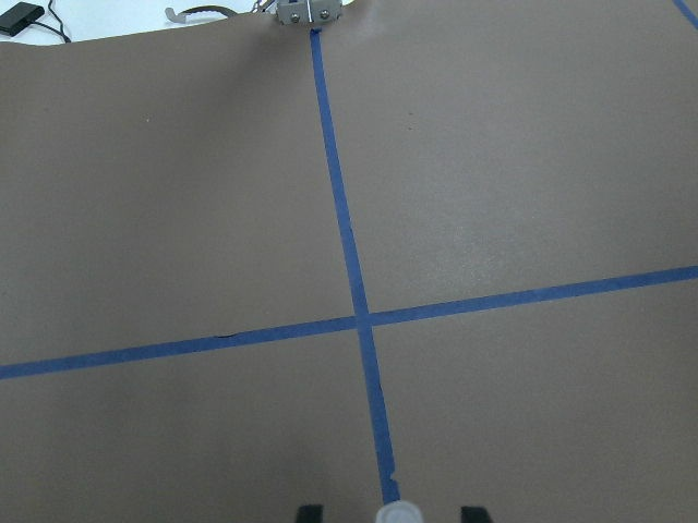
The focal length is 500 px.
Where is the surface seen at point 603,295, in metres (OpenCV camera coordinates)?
(0.178, 0.025, 0.352)

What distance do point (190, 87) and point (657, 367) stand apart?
1.551 ft

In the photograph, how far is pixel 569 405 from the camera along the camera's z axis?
312 millimetres

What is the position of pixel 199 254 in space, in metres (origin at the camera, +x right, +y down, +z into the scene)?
(-0.118, -0.004, 0.394)

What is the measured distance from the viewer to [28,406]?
1.091ft

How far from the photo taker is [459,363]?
331 millimetres

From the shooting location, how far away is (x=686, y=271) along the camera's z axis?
35.9cm

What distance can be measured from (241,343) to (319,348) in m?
0.054

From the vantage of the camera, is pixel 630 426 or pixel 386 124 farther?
pixel 386 124

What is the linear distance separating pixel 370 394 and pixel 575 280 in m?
0.169

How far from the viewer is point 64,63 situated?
547 mm

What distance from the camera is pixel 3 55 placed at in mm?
565

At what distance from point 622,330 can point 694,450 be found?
0.080 m

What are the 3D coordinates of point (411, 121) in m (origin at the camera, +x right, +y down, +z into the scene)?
(0.057, -0.127, 0.462)

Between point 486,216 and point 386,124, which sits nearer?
point 486,216

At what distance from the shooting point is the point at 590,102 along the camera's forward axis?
46.2cm

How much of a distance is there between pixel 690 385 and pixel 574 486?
10.4 cm

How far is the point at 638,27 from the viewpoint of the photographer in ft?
1.709

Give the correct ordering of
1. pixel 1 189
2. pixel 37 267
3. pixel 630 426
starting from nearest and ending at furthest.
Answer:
pixel 630 426 < pixel 37 267 < pixel 1 189

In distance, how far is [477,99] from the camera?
474 millimetres

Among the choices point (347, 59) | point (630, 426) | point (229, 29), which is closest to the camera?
point (630, 426)

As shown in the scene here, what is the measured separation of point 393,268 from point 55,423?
25.0 centimetres

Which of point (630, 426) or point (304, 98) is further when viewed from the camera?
point (304, 98)
